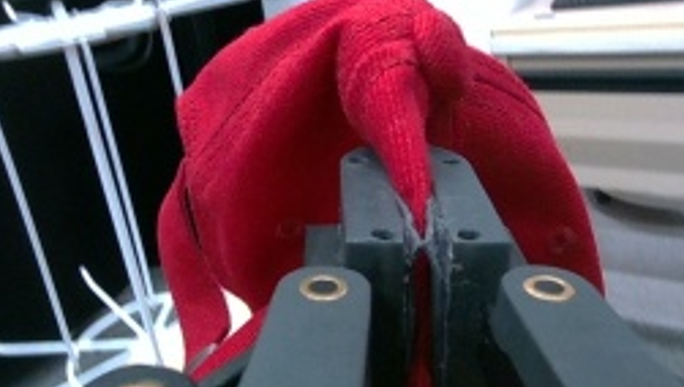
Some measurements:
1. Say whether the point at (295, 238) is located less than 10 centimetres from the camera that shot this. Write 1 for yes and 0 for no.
0
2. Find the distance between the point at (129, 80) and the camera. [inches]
About 57.3 inches
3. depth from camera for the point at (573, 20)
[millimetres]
About 1339 millimetres
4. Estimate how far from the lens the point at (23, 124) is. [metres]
About 1.277 metres
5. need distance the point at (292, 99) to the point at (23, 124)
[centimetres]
About 133.0 centimetres
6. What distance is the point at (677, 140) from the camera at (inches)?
About 50.8 inches
